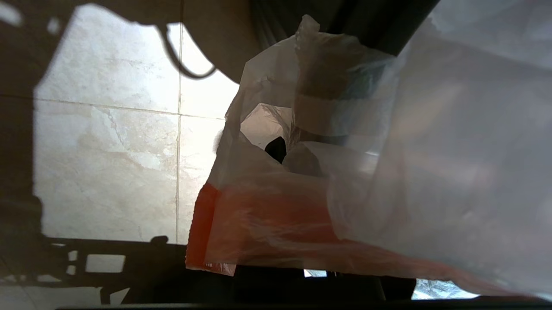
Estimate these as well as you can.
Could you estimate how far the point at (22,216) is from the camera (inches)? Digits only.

18.0

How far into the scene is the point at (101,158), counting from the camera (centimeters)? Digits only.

41.1

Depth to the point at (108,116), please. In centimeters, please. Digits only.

37.0

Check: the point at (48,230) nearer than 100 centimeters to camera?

yep

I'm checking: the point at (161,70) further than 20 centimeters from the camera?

yep

